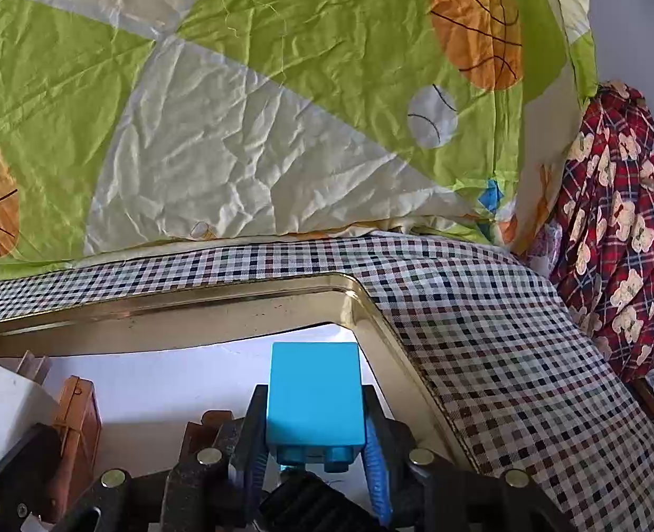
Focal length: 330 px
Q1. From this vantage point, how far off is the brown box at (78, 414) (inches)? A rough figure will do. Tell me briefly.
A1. Along the camera's viewing axis, the brown box at (78, 414) is 4 inches out.

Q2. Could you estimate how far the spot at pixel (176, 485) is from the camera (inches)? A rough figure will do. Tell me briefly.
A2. In this image, the depth of the spot at pixel (176, 485) is roughly 2 inches.

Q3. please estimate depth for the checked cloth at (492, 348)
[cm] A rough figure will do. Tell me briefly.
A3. Along the camera's viewing axis, the checked cloth at (492, 348) is 22 centimeters out.

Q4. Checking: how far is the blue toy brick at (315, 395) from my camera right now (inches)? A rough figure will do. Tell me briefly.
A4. The range from the camera to the blue toy brick at (315, 395) is 4 inches.

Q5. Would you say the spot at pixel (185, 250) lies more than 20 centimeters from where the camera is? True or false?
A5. True.

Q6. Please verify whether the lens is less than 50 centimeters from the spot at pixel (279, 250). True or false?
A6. True.

